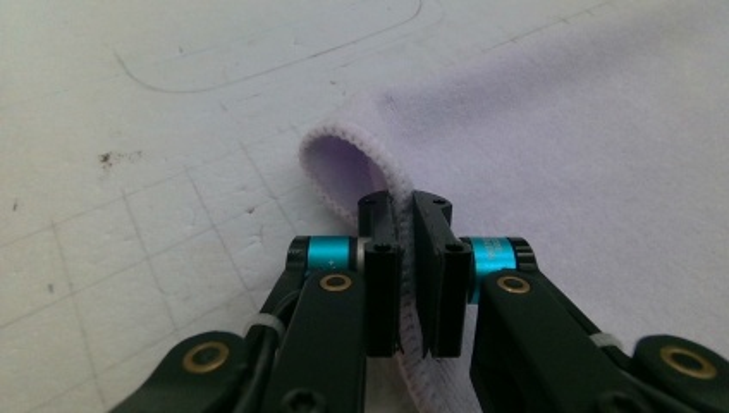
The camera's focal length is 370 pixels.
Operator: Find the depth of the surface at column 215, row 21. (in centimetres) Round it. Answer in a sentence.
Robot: The surface at column 215, row 21 is at a depth of 17 centimetres.
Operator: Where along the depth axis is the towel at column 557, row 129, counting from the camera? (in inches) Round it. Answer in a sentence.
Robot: The depth of the towel at column 557, row 129 is 6 inches.
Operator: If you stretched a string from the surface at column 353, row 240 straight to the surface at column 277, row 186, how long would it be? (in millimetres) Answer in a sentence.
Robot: From the surface at column 353, row 240 to the surface at column 277, row 186 it is 50 millimetres.
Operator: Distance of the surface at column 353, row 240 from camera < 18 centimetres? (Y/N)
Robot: Y
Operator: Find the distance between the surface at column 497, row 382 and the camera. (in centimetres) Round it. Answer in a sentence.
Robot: From the lens, the surface at column 497, row 382 is about 7 centimetres away.
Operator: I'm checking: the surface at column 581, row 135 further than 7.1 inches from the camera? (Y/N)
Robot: N
